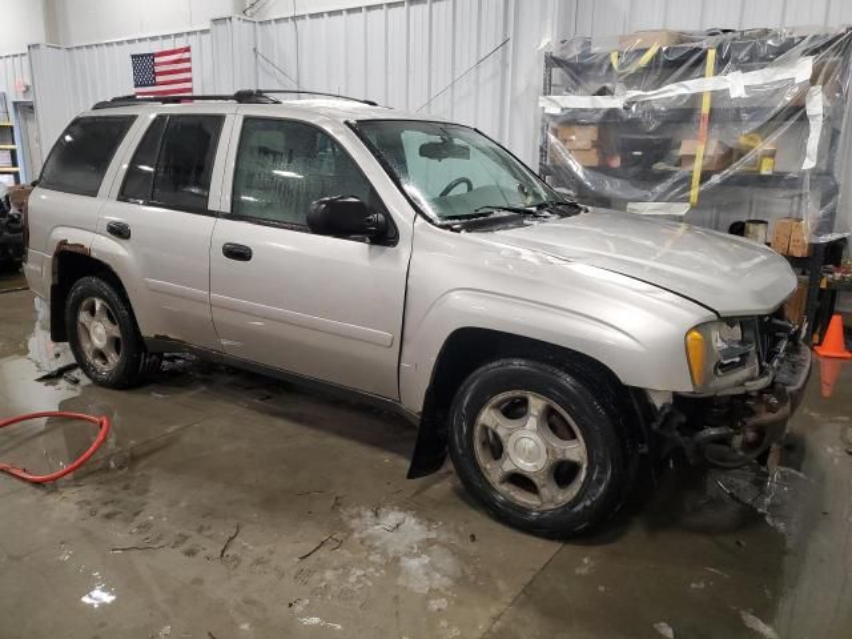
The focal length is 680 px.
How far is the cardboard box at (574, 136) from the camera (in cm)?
595.7
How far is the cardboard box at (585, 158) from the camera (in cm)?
594.5
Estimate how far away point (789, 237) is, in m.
5.293
